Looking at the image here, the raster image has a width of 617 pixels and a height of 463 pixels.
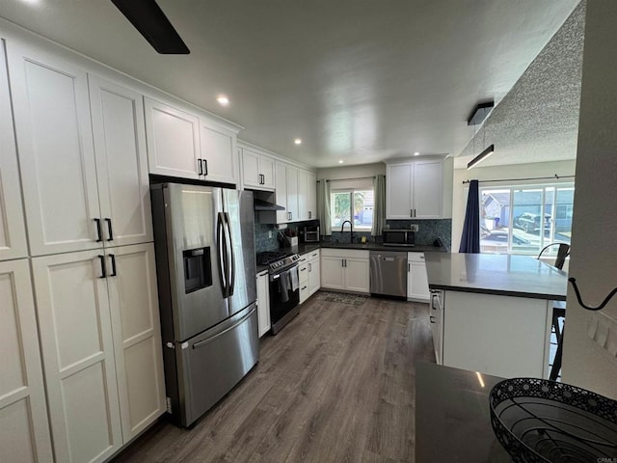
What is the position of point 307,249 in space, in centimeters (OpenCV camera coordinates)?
(-3, 31, 435)

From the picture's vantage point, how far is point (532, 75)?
1866 mm

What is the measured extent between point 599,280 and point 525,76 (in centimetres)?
185

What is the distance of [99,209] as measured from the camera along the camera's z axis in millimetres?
1494

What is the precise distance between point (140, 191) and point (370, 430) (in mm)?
2338

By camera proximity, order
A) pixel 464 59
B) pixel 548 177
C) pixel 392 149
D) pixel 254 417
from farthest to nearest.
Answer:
1. pixel 548 177
2. pixel 392 149
3. pixel 254 417
4. pixel 464 59

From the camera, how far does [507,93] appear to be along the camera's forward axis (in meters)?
1.94

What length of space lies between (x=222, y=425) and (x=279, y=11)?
8.54 ft

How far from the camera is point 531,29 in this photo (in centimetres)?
126

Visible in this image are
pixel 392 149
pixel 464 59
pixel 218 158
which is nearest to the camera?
pixel 464 59

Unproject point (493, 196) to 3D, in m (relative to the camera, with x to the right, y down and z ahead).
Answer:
(4.15, -0.79, 5.63)

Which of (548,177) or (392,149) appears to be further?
(548,177)

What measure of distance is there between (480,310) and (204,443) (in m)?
2.21

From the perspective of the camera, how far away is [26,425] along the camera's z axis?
1228 millimetres

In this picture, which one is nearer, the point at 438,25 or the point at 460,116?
the point at 438,25

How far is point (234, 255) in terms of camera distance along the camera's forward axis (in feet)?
7.15

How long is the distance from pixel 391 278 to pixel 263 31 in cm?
390

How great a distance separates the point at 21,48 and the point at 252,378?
8.88ft

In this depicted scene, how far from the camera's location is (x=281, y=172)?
3963mm

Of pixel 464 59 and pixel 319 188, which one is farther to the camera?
pixel 319 188

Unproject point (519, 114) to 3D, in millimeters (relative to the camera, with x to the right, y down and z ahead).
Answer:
(2196, -1221, 2611)

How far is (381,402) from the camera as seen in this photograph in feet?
6.79

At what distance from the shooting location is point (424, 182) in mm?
4328
